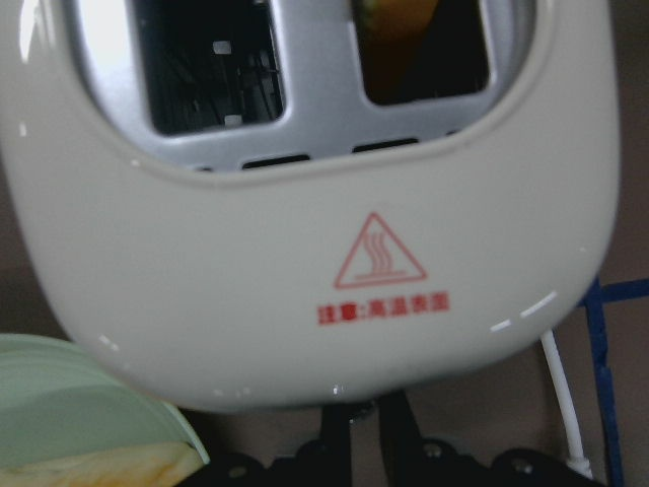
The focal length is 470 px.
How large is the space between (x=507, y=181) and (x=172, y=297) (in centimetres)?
6.9

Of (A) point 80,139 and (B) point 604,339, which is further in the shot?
(B) point 604,339

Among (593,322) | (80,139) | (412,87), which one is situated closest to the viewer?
(80,139)

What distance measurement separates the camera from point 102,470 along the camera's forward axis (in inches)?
8.19

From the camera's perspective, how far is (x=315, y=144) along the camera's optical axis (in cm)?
9.4

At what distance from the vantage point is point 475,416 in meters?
0.25

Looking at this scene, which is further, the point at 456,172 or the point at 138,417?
the point at 138,417

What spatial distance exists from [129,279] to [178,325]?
0.01m

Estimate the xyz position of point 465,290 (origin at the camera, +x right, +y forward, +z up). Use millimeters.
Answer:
(27, 92, -10)

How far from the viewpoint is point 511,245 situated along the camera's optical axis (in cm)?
9.3

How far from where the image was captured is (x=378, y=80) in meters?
0.11

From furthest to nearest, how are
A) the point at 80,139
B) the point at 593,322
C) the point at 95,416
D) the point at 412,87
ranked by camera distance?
the point at 593,322 → the point at 95,416 → the point at 412,87 → the point at 80,139

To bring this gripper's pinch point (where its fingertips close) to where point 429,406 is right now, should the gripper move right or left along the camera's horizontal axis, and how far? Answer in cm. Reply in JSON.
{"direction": "right", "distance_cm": 4.2}

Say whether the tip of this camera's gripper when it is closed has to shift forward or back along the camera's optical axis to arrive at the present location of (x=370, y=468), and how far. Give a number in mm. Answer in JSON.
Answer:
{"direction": "forward", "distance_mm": 90}

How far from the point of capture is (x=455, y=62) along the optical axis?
4.03 inches

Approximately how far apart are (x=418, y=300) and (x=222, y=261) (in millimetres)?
38

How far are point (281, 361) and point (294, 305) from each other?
0.037 feet

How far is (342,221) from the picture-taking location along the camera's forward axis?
0.09 metres

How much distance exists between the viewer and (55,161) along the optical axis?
0.09 meters

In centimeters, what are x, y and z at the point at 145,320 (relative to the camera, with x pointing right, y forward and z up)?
(-3.5, 8.9, -1.5)

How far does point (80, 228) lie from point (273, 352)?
43 millimetres

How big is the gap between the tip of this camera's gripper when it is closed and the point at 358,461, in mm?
107

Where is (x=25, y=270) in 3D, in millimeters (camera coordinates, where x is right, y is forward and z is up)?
(-152, 233, -15)

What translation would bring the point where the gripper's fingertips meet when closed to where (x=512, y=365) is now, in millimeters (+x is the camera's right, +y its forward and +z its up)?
(88, 95, -8)

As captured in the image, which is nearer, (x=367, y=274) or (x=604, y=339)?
(x=367, y=274)

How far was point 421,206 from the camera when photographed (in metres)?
0.09
